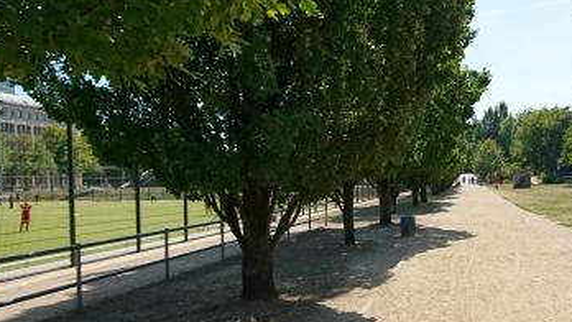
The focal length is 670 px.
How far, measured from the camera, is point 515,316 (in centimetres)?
919

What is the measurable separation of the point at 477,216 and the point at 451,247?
46.7 ft

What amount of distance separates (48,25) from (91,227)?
91.6ft

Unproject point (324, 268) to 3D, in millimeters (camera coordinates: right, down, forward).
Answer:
(893, 2486, 15360)

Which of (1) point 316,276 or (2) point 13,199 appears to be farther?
(2) point 13,199

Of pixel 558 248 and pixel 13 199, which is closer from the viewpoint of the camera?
pixel 558 248

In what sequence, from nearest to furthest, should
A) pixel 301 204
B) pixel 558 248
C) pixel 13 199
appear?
1. pixel 301 204
2. pixel 558 248
3. pixel 13 199

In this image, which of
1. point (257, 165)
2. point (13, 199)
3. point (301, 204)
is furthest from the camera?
point (13, 199)

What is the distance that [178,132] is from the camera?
9.19 m

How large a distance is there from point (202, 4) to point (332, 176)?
6200 millimetres

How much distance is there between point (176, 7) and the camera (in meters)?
4.24

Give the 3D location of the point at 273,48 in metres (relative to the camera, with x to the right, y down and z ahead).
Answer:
(-0.16, -1.64, 9.97)

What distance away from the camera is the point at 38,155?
87.3 ft

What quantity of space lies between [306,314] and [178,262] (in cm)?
765

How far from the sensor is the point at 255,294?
11.2 m

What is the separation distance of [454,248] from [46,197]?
14.4m

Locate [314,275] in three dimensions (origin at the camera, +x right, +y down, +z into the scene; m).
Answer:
(0.62, 2.47, 14.39)

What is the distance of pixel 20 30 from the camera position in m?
3.89

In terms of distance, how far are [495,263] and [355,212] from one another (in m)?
24.7

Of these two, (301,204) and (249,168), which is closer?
(249,168)

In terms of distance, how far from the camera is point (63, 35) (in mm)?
4209

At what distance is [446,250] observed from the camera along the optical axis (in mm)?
17665

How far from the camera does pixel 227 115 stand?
381 inches
